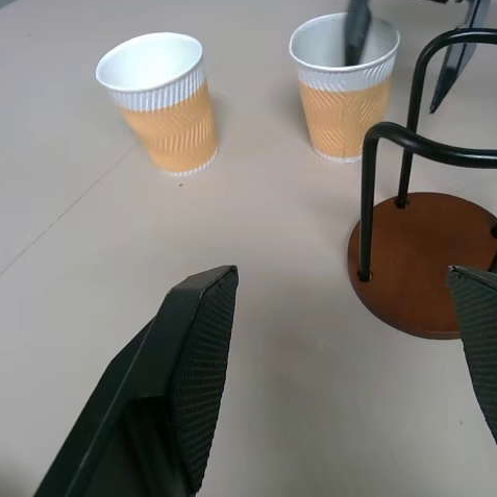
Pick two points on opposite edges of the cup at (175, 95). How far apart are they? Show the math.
Actual span ~ 6.4 cm
Endpoints: (131, 126), (205, 76)
Apparent span = sqrt((205 - 131)**2 + (126 - 76)**2) = 89 px
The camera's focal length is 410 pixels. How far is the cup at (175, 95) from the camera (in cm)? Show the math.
Depth = focal length * actual span / apparent span = 410 * 6.4 / 89 = 29.5 cm
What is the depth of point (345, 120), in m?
0.290
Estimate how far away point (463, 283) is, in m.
0.099
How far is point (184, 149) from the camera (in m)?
0.318
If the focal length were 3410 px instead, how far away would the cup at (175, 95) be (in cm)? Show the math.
Depth = focal length * actual span / apparent span = 3410 * 6.4 / 89 = 245.2 cm
